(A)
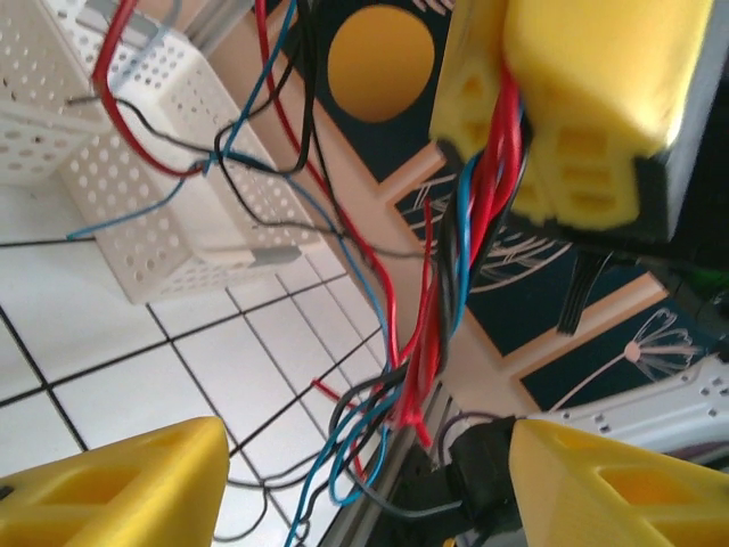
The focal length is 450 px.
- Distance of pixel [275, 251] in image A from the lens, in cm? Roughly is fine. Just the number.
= 40
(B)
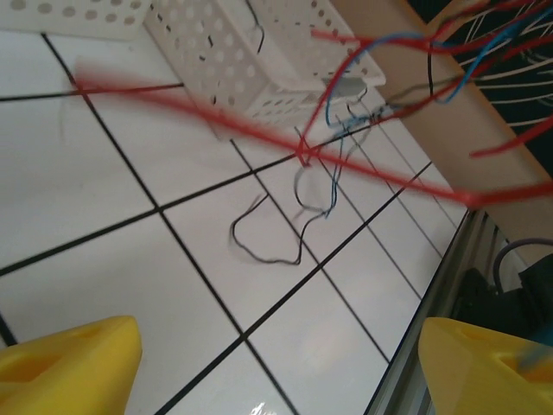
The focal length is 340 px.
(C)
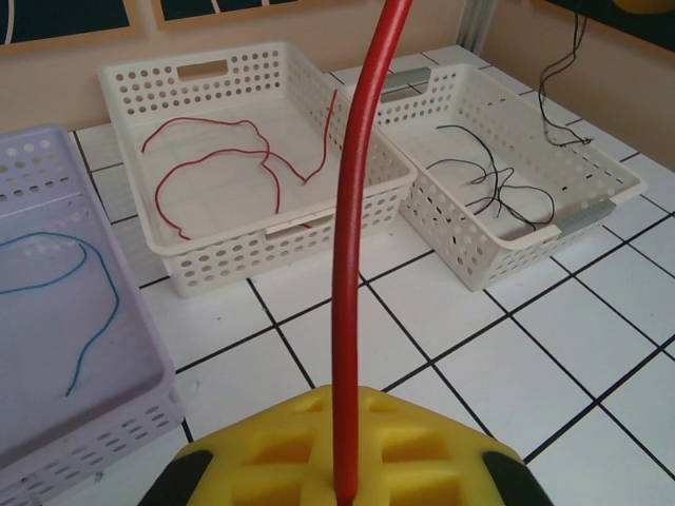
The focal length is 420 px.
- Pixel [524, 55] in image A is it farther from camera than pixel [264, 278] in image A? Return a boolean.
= False
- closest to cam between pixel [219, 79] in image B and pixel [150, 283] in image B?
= pixel [150, 283] in image B
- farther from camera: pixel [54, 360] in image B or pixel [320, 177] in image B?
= pixel [320, 177] in image B
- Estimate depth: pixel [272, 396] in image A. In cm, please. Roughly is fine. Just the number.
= 41
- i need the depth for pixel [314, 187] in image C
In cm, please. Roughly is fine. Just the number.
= 50
